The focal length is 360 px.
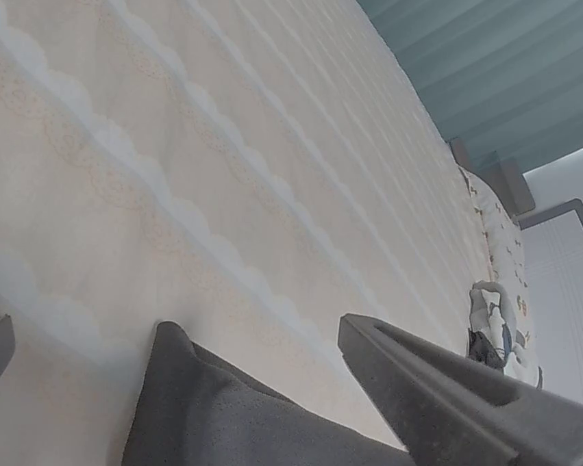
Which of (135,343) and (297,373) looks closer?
(135,343)

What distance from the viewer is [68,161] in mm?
120

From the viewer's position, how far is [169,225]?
0.160 meters

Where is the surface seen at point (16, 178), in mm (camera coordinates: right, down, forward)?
(-96, -16, 100)

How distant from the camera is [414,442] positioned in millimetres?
74

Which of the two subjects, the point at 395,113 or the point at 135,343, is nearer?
the point at 135,343

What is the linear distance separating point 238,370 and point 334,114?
1.004 ft

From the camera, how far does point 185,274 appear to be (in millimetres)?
162

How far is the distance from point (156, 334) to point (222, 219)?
0.244ft

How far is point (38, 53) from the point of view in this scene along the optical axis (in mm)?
112

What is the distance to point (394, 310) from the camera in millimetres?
378

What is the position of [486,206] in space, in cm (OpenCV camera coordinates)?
(73.4, -6.9, 133.5)

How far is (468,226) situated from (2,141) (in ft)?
3.820

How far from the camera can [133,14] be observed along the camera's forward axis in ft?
0.548

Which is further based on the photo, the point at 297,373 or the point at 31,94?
the point at 297,373

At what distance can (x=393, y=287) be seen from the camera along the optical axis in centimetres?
39.1

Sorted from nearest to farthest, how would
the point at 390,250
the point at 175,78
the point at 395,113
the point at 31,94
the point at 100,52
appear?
the point at 31,94
the point at 100,52
the point at 175,78
the point at 390,250
the point at 395,113

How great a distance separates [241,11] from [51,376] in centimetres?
31.9

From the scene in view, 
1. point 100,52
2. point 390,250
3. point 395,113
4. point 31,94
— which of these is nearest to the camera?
point 31,94

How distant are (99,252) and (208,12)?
21.4cm

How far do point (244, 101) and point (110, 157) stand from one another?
0.427 ft

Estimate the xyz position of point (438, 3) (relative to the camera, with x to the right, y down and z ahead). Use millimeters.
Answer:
(643, -851, 1245)

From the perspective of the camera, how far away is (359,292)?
0.316 metres
